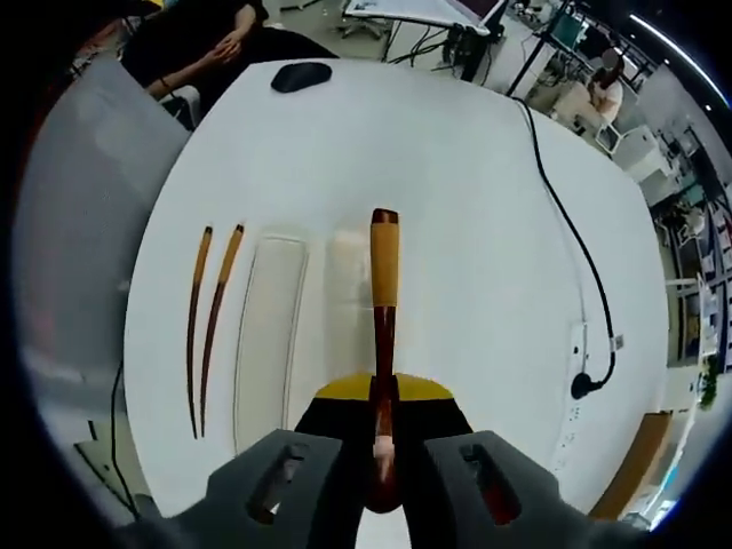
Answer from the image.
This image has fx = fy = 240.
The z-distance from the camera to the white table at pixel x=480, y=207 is 26 centimeters.
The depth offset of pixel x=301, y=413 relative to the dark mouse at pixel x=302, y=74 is -10 centimeters.
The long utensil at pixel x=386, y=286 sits 13 centimeters from the camera.
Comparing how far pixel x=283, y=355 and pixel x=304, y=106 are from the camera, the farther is pixel x=304, y=106.
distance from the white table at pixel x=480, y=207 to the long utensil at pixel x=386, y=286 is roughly 19 centimeters
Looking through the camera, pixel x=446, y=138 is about 29 centimeters away.
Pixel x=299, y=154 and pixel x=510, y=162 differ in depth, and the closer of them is pixel x=299, y=154.
